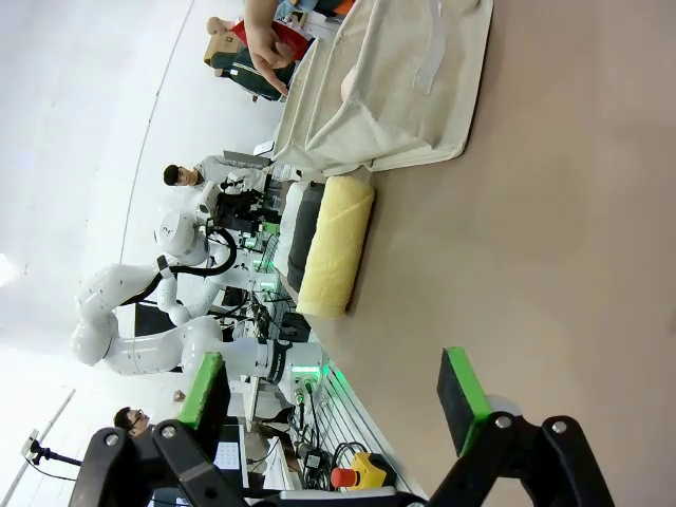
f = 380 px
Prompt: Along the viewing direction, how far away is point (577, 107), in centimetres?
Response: approx. 23.2 centimetres

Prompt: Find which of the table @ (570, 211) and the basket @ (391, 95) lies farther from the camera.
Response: the basket

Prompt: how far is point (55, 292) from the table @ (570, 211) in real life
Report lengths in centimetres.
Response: approx. 509.1 centimetres

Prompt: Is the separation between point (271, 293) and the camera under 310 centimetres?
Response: yes

